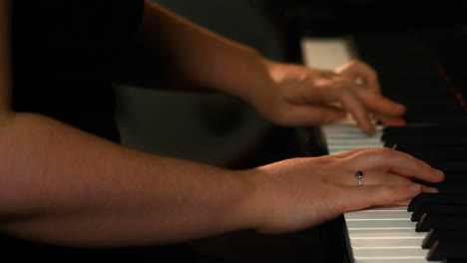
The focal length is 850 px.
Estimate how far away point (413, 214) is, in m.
0.590
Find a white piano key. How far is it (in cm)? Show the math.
Location: (385, 234)
Opposite edges: (348, 233), (426, 234)
Size in pixels = sqrt((426 - 348)^2 + (234 - 233)^2) = 78 px
Actual size ≈ 5.3 cm
Distance = focal length * actual size / size in pixels = 850 * 5.3 / 78 = 57.8 cm
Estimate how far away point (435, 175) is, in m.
0.619
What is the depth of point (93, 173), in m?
0.541
